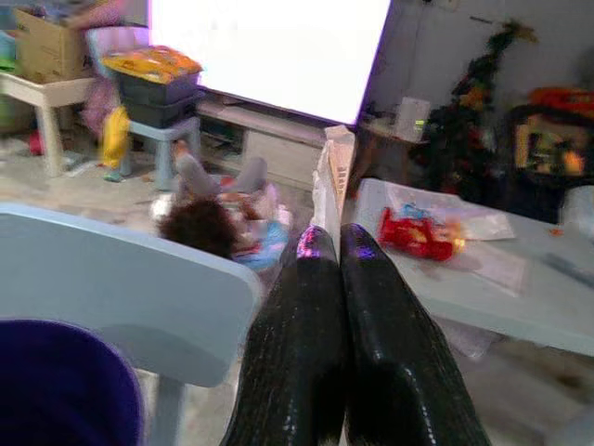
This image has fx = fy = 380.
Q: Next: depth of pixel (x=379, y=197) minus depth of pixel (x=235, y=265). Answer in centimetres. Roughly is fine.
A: 64 centimeters.
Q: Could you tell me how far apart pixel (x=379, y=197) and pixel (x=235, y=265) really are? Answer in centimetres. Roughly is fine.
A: 72 centimeters.
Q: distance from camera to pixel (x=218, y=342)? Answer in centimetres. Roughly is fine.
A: 47 centimeters.
